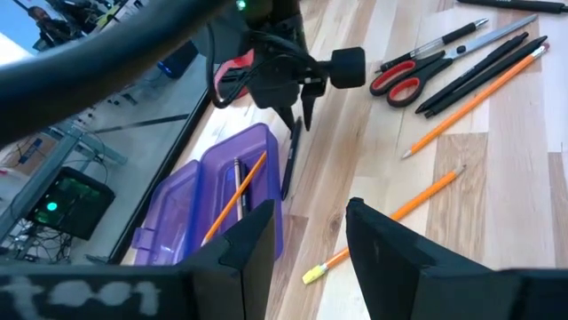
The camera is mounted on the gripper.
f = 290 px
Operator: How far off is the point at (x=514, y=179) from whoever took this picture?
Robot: about 25.6 centimeters
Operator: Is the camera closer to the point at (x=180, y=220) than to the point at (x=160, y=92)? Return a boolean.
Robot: true
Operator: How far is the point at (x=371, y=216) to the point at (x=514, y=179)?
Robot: about 24.5 centimeters
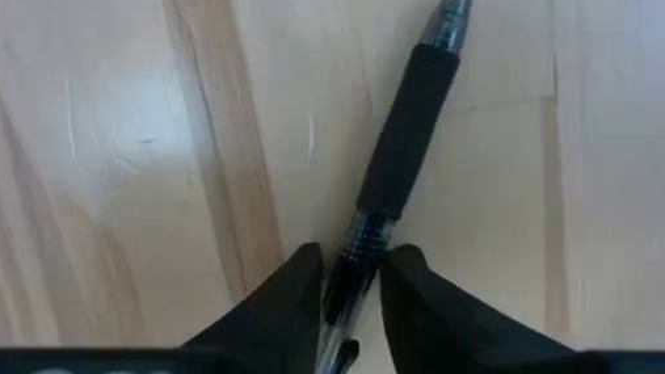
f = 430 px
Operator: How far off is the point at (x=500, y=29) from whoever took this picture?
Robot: about 9.3 centimeters
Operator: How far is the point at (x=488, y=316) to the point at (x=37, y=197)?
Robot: about 10.0 centimeters
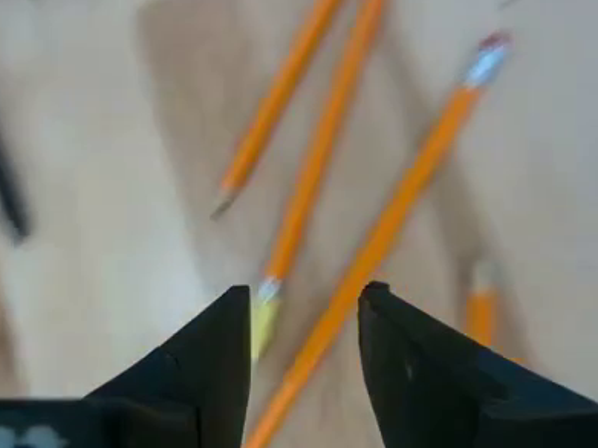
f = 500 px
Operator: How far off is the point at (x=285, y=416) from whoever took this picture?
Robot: about 18.3 centimeters
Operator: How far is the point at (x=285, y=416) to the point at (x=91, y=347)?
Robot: about 8.3 centimeters
